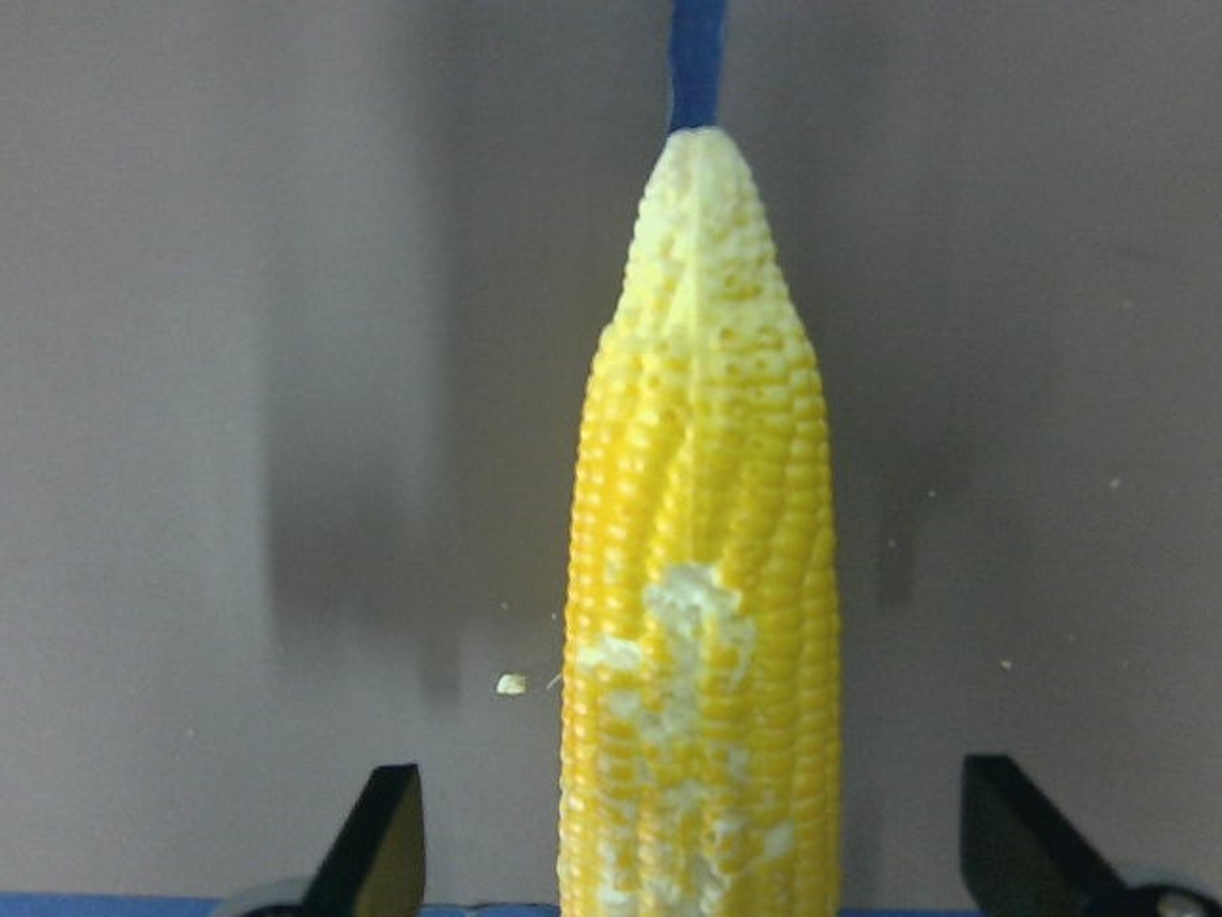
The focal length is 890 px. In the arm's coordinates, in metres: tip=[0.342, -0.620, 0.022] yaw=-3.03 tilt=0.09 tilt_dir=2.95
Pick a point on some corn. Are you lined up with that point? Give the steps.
Corn: at (701, 625)
Going straight down, the gripper lands at: (684, 779)
Offset right in the picture ≈ 0.001 m
Offset up in the picture ≈ 0.034 m
Picture right, in the arm's axes = (cos(yaw), sin(yaw)) = (cos(-3.03), sin(-3.03)) = (-0.994, -0.111)
Picture up, in the arm's axes = (-sin(yaw), cos(yaw)) = (0.111, -0.994)
Move = offset right × picture right + offset up × picture up = 0.001 × (-0.994, -0.111) + 0.034 × (0.111, -0.994) = (0.003, -0.034) m
Goal = tip + move = (0.342, -0.620) + (0.003, -0.034) = (0.345, -0.654) m
Distance to move = √(0.003² + (-0.034)²) = 0.034 m
Lined up (within 0.02 m)? 0.034 ≥ 0.02, so no
